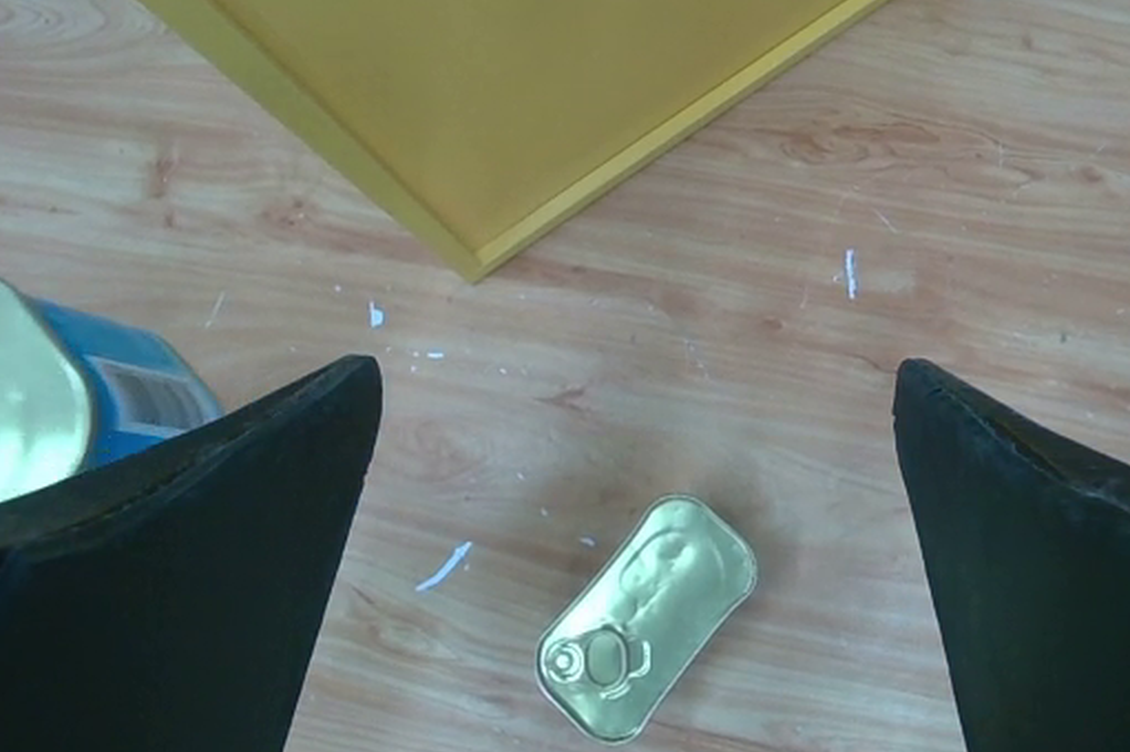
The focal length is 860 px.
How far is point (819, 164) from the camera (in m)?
0.462
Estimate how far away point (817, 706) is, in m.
0.385
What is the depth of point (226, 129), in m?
0.508
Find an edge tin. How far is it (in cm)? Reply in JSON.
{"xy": [620, 646], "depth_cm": 35.6}
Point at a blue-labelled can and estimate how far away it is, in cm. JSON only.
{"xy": [74, 388], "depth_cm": 15.9}
